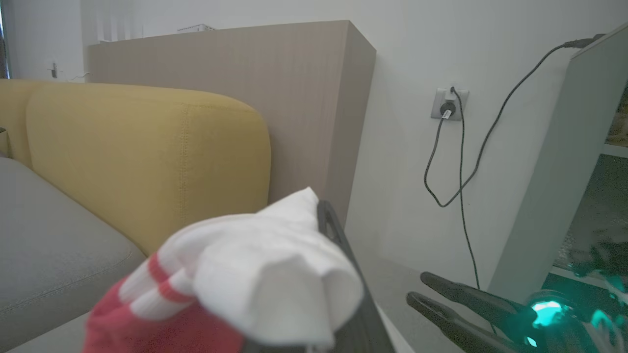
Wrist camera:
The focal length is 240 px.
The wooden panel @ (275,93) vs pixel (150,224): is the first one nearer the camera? No.
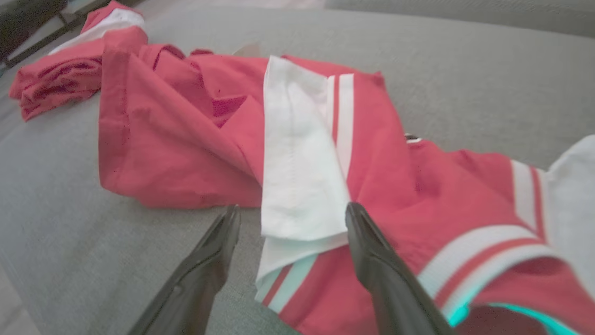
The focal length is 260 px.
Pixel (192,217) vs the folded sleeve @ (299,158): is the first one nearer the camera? No.
